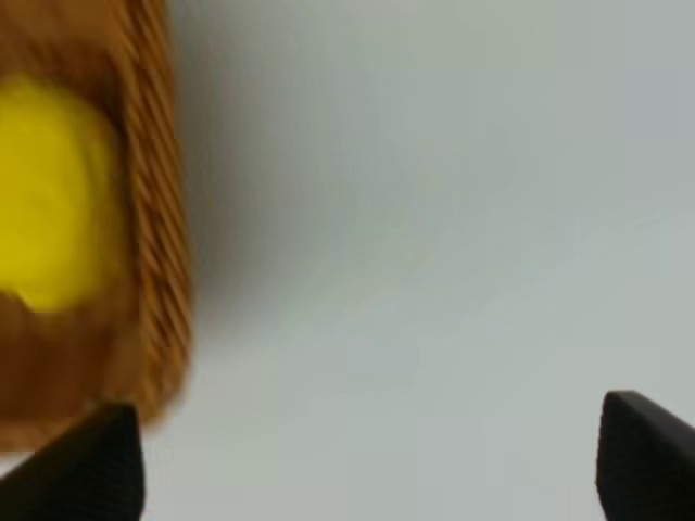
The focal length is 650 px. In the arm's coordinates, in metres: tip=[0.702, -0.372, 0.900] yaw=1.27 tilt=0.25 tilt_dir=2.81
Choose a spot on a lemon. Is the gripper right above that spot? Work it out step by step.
Lemon: at (63, 250)
Where the gripper would land: (351, 277)
Offset right in the image ≈ -0.106 m
Offset up in the image ≈ 0.020 m
Image right, in the arm's axes = (cos(yaw), sin(yaw)) = (cos(1.27), sin(1.27)) = (0.296, 0.955)
Image up, in the arm's axes = (-sin(yaw), cos(yaw)) = (-0.955, 0.296)
Move = offset right × image right + offset up × image up = -0.106 × (0.296, 0.955) + 0.020 × (-0.955, 0.296) = (-0.050, -0.095) m
New position = tip + move = (0.702, -0.372) + (-0.050, -0.095) = (0.652, -0.467) m
Length of the move = √((-0.050)² + (-0.095)²) = 0.107 m
Lined up (within 0.02 m)? 0.107 ≥ 0.02, so no
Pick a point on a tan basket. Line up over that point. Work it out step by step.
Tan basket: at (126, 29)
Where the gripper would land: (351, 277)
Offset right in the image ≈ -0.080 m
Offset up in the image ≈ 0.097 m
Image right, in the arm's axes = (cos(yaw), sin(yaw)) = (cos(1.27), sin(1.27)) = (0.296, 0.955)
Image up, in the arm's axes = (-sin(yaw), cos(yaw)) = (-0.955, 0.296)
Move = offset right × image right + offset up × image up = -0.080 × (0.296, 0.955) + 0.097 × (-0.955, 0.296) = (-0.116, -0.048) m
New position = tip + move = (0.702, -0.372) + (-0.116, -0.048) = (0.586, -0.420) m
Length of the move = √((-0.116)² + (-0.048)²) = 0.126 m
Lined up before moving (within 0.02 m)? 0.126 ≥ 0.02, so no
